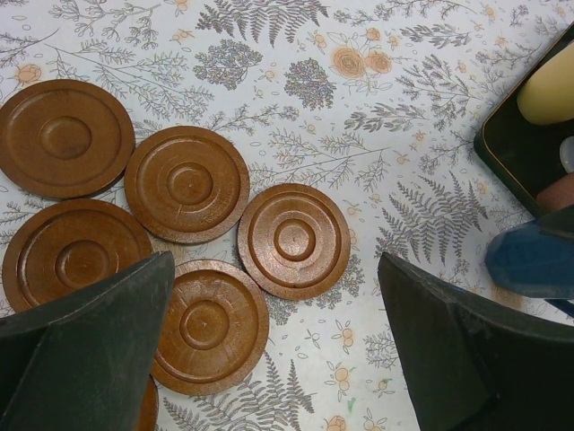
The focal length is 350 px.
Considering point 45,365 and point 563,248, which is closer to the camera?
point 45,365

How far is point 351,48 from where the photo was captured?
0.41 meters

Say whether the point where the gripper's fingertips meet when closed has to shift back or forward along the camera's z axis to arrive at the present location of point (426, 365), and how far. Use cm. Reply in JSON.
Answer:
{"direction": "back", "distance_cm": 4.7}

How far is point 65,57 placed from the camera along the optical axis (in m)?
0.32

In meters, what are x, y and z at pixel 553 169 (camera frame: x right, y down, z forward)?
(0.347, -0.063, 0.440)

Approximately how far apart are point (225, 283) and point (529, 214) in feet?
1.22

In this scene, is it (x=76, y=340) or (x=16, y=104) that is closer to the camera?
(x=76, y=340)

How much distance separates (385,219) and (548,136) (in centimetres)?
27.3

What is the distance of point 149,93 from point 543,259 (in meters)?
0.39

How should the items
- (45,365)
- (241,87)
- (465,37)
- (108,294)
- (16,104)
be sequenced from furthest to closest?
(465,37) > (241,87) > (16,104) > (108,294) > (45,365)

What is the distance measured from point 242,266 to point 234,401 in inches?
4.46

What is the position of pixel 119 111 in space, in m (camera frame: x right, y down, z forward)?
(-0.143, -0.095, 0.311)

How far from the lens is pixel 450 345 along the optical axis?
0.09 meters

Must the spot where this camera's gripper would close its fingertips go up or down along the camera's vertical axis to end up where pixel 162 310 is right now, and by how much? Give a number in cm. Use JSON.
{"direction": "down", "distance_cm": 1.8}

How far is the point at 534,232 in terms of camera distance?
32.5 cm

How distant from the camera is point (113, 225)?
291 mm

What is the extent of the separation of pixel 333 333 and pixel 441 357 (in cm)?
24.4

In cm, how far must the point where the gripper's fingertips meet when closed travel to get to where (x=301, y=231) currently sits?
18.7

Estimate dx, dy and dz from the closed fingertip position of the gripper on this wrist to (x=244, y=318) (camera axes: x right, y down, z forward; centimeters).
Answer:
(-2.9, 6.7, 15.3)

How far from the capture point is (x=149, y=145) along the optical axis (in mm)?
310

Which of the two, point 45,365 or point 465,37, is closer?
point 45,365

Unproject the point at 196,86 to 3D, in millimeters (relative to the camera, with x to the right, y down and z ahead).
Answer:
(-83, -131, 349)

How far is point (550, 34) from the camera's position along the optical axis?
1.653ft

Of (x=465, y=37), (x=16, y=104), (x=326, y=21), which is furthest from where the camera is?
(x=465, y=37)

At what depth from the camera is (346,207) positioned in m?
0.36

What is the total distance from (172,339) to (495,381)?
259mm

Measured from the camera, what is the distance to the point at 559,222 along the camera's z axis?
0.956ft
